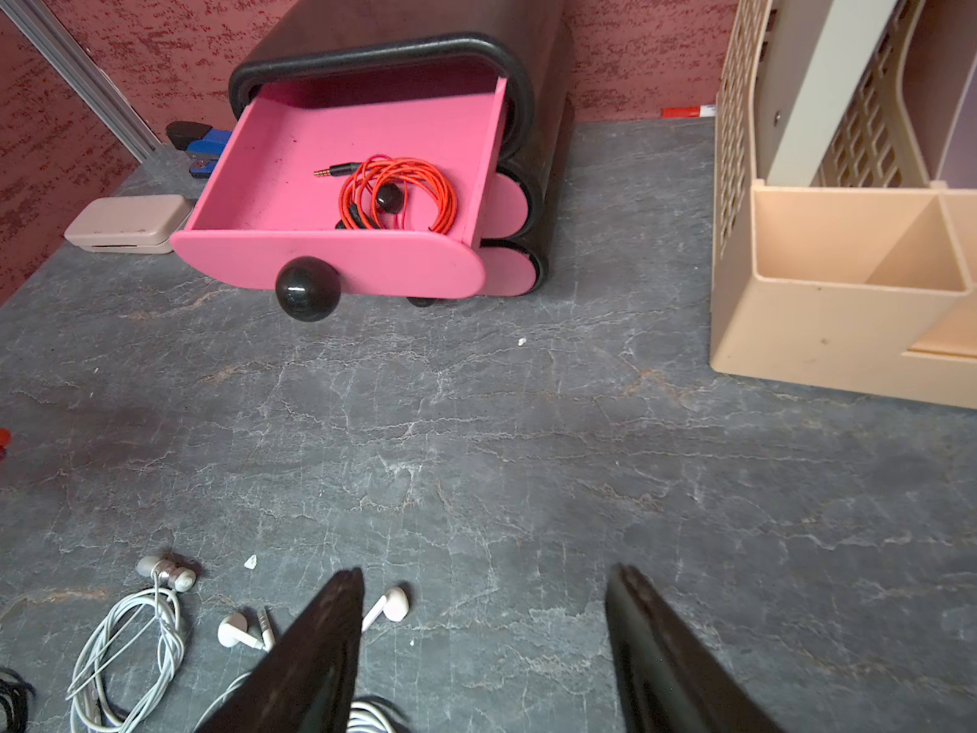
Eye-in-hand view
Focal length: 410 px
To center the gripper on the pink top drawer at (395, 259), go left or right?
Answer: The answer is left.
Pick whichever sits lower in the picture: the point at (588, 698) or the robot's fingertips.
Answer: The point at (588, 698) is lower in the picture.
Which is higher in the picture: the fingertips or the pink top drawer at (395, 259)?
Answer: In the picture, the pink top drawer at (395, 259) appears higher than the fingertips.
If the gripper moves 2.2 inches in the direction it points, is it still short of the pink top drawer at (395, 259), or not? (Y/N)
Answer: Y
